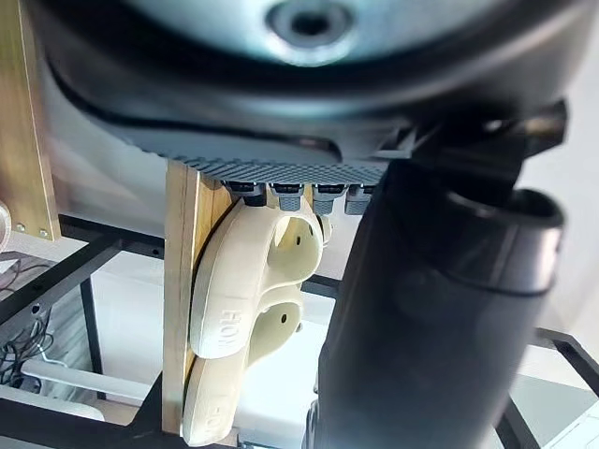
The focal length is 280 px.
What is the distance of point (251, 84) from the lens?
0.045 meters

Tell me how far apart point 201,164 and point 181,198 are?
0.113ft

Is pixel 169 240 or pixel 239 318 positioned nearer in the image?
pixel 169 240

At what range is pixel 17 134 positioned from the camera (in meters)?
0.303

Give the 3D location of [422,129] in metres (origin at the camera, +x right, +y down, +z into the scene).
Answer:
(0.020, -0.019, 0.048)

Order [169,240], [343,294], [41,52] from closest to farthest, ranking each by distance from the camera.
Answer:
[343,294], [169,240], [41,52]

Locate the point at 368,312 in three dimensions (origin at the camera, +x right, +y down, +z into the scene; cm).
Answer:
(1.1, 1.5, 5.5)

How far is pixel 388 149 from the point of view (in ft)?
0.169

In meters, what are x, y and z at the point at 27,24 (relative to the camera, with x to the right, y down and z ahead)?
(-0.278, -0.210, 0.257)

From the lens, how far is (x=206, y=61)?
43 mm

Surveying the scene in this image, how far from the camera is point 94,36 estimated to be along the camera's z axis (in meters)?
0.039

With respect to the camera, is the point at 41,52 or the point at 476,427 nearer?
the point at 476,427

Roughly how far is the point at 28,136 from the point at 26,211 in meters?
0.101

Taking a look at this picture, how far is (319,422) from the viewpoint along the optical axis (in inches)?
2.87

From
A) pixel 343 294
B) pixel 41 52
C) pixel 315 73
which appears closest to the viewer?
pixel 315 73

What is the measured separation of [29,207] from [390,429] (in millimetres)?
483

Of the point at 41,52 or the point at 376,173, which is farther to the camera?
the point at 41,52

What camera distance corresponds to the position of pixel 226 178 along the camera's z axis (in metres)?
0.082

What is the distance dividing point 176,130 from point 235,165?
1.7 centimetres

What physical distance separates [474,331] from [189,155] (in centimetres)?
6.8

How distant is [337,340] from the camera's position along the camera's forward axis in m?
0.063

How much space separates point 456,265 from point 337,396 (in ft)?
0.135

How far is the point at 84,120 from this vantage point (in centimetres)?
31.6
